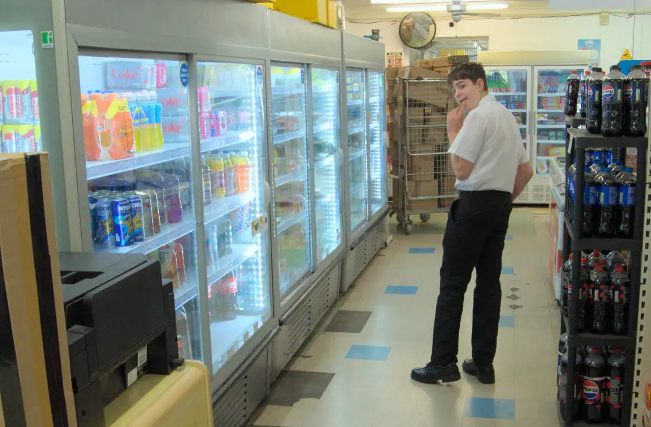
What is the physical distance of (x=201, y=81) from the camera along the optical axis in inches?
156

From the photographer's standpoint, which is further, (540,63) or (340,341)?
(540,63)

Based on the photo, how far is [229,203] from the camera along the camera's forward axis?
4.00m

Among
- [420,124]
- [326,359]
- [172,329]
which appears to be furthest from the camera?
[420,124]

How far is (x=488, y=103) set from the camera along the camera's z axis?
13.8 ft

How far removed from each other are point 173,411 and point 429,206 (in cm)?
733

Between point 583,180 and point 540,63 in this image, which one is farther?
point 540,63

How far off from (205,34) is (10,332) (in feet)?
7.41

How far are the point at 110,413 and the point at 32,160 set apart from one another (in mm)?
689

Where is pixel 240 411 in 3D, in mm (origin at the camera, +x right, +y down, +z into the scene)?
(-435, 1017, 3837)

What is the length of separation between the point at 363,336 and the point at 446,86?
14.0ft

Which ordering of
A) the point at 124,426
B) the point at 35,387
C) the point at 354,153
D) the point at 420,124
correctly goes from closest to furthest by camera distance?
the point at 35,387 < the point at 124,426 < the point at 354,153 < the point at 420,124

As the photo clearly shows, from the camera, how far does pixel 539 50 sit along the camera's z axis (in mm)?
12694

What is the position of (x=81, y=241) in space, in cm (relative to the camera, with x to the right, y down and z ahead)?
(-78, 9, 243)

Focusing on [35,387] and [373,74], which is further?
[373,74]

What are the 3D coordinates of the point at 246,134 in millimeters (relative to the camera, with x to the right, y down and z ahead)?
(-438, -440, 4196)

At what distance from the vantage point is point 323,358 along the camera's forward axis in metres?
4.94

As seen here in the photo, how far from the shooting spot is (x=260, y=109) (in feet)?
14.0

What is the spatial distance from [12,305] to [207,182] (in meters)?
2.59

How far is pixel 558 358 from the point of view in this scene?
432 cm

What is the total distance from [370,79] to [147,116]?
485cm

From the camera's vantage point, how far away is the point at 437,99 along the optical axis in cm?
881

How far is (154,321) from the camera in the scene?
1950mm
